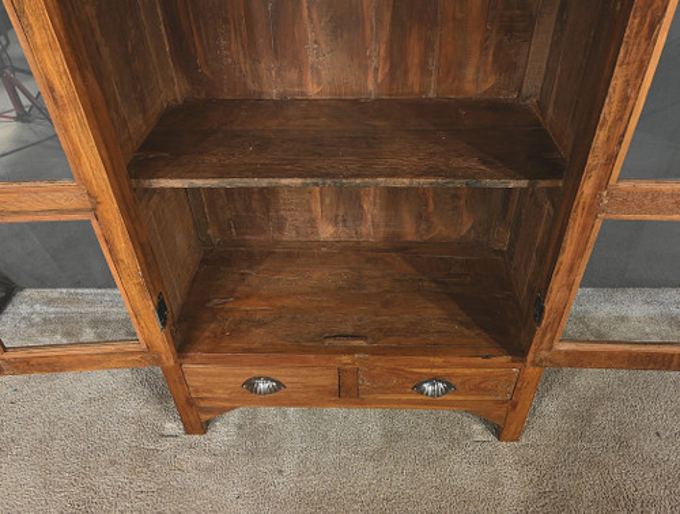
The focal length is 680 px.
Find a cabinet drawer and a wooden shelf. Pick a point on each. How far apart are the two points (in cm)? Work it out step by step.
Cabinet drawer: pixel (454, 377), depth ≈ 160.7 cm
Wooden shelf: pixel (350, 144), depth ≈ 145.0 cm
Difference in the image plane ≈ 58.0 cm
Depth difference = 160.7 − 145.0 = 15.7 cm
Straight-line distance = √(difference in the image plane² + depth difference²) = √(58.0² + 15.7²) = 60.1 cm
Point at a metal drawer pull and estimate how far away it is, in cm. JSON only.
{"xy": [434, 388], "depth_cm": 162.8}
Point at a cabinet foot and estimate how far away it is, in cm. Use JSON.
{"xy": [520, 404], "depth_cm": 164.6}
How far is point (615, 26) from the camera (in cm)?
115.9
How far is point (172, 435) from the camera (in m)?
1.79
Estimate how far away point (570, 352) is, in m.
1.52
